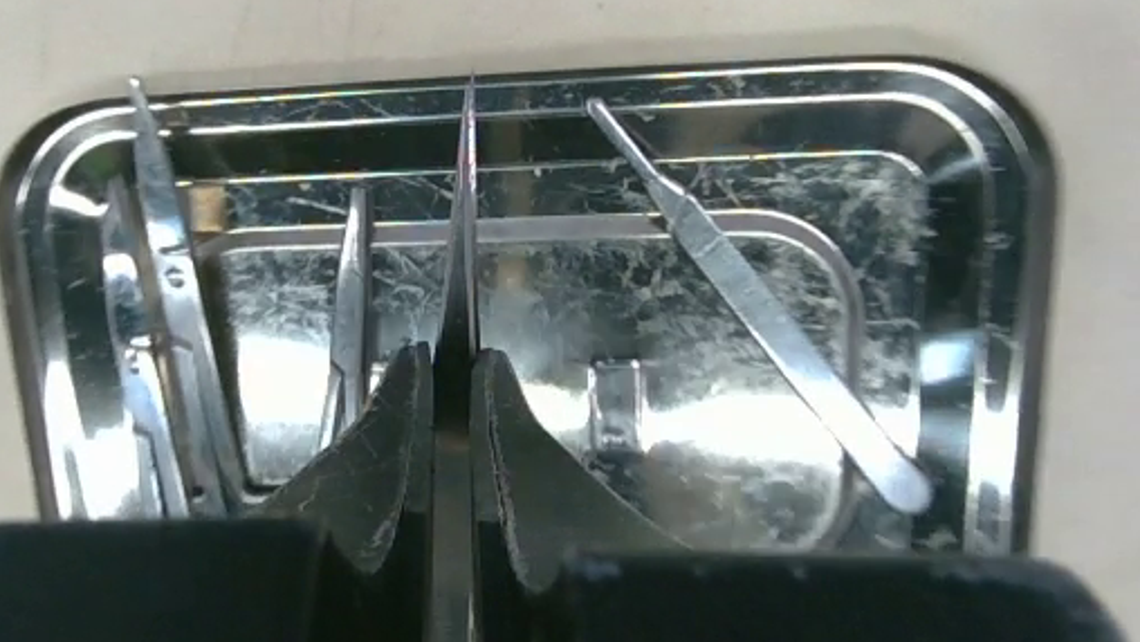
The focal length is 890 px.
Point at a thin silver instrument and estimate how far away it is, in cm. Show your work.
Location: (885, 465)
Edge pixels: (588, 102), (922, 510)
Size in pixels = sqrt((922 - 588)^2 + (510 - 102)^2) = 527 px
Actual size ≈ 12.5 cm
Distance = focal length * actual size / size in pixels = 890 * 12.5 / 527 = 21.1 cm
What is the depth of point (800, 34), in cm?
19.4
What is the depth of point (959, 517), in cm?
20.7
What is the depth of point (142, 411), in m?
0.227
